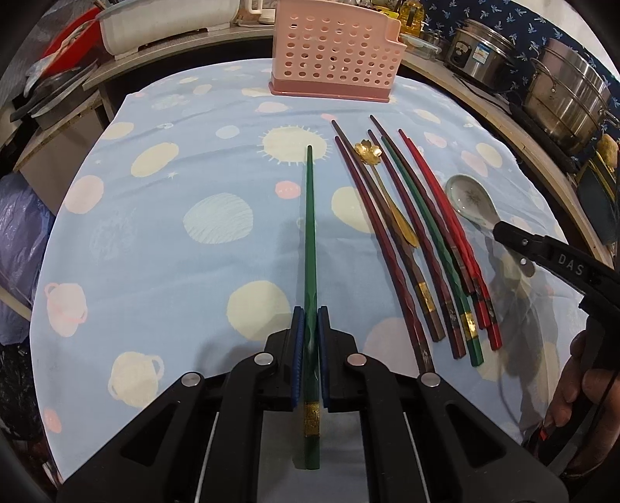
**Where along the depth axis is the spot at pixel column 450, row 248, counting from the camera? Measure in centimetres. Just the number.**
16.2

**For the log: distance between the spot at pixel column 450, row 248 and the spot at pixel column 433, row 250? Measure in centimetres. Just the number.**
1.5

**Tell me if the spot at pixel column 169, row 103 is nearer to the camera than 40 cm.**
Yes

